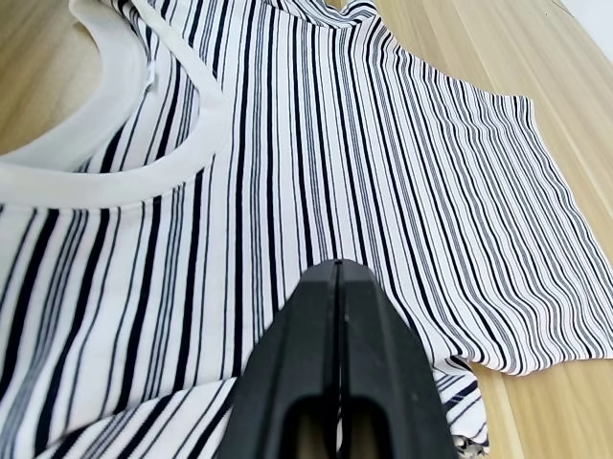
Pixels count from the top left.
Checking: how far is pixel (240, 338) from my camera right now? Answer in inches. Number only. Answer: 5.4
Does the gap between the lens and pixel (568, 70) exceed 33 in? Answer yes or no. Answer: No
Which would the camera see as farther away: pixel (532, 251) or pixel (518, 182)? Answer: pixel (518, 182)
